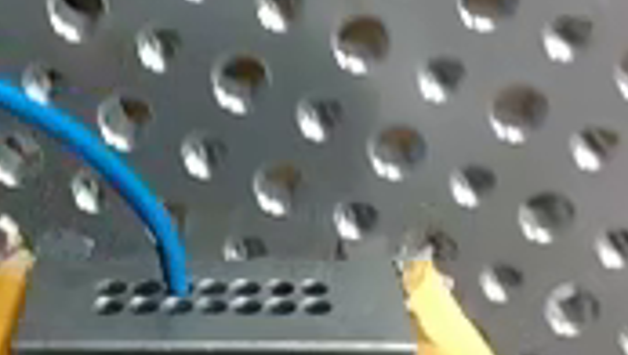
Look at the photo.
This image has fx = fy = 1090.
Estimate the distance between the camera and the grey holed connector seen at (215, 345). Round it. Reply in plain English.
Answer:
The depth at the grey holed connector seen at (215, 345) is 11cm.
Tell me the distance from the viewpoint to the spot at (379, 59). Round it. Reply in plain English.
Answer:
The spot at (379, 59) has a depth from the camera of 18cm.
How far does the grey holed connector seen at (215, 345) sit from the spot at (335, 95)? Round it. Reply in plain English.
Answer:
A straight line from the spot at (335, 95) to the grey holed connector seen at (215, 345) would be 8cm long.
Depth check: which is nearer the camera, the spot at (12, 30) or the spot at (27, 353)? Reply in plain English.
Answer:
Of the spot at (27, 353) and the spot at (12, 30), the one nearer the lens is the spot at (27, 353).
Can you tell me whether the spot at (335, 95) or the spot at (299, 349) is closer to the camera? Reply in plain English.
Answer:
The nearer to the camera, of the spot at (335, 95) and the spot at (299, 349), is the spot at (299, 349).
Is the spot at (401, 56) more distant from the camera than 43cm? (yes/no)
Answer:
No.
Give the depth of the spot at (571, 226) relative to the camera. Round it. Reply in plain English.
Answer:
Looking through the camera, the spot at (571, 226) is about 19cm away.
